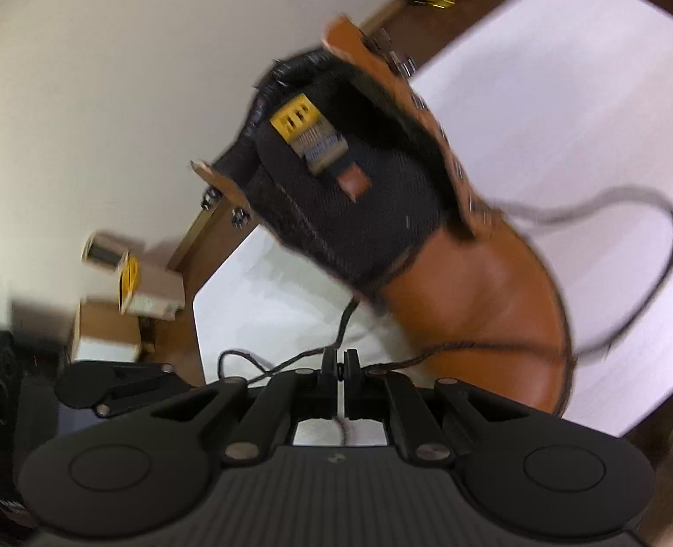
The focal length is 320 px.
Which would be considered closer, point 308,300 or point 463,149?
point 463,149

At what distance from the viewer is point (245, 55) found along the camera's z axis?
122.2cm

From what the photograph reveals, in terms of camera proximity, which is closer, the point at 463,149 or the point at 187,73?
the point at 463,149

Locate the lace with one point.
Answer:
[343,321]

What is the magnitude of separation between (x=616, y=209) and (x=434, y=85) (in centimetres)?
21.5

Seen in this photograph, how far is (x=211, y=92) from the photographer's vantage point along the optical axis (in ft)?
4.210

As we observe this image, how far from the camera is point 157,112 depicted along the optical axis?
47.85 inches

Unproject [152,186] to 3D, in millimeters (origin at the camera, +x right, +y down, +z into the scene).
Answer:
(-980, -468, 1485)

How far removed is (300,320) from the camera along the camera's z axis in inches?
13.26

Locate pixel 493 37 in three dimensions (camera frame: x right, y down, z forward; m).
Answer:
(0.166, -0.255, 0.247)

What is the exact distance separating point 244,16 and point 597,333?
5.263 ft

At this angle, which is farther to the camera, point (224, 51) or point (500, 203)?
point (224, 51)

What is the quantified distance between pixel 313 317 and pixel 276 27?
1.488 meters

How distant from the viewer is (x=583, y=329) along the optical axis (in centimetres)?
16.5

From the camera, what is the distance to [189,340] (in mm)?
1682

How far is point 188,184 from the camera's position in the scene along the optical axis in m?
1.591

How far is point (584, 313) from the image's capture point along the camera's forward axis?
0.166 metres

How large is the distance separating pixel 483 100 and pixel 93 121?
5.215 feet
